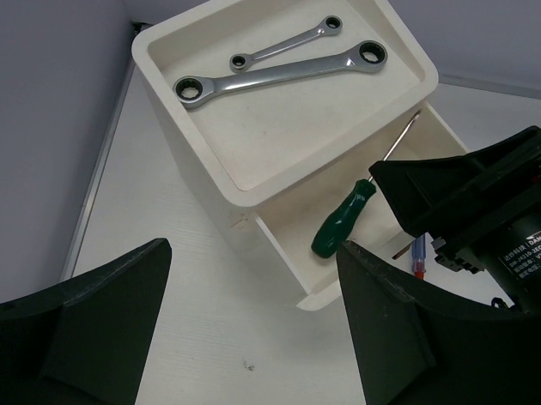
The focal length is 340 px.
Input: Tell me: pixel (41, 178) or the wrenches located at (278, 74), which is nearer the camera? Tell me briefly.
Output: The wrenches located at (278, 74) is closest.
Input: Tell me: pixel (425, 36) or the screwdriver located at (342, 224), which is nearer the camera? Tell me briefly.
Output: The screwdriver located at (342, 224) is closest.
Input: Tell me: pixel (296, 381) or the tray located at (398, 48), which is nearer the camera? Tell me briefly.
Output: The tray located at (398, 48) is closest.
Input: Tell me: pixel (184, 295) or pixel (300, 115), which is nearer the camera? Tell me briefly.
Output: Pixel (300, 115) is closest.
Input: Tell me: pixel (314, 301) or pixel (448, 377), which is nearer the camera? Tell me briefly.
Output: Pixel (448, 377) is closest.
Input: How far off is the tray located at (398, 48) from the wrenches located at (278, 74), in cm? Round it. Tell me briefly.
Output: Around 14cm, point to point.
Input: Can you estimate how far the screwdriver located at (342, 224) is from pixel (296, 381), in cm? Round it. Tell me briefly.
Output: Straight line: 27cm.
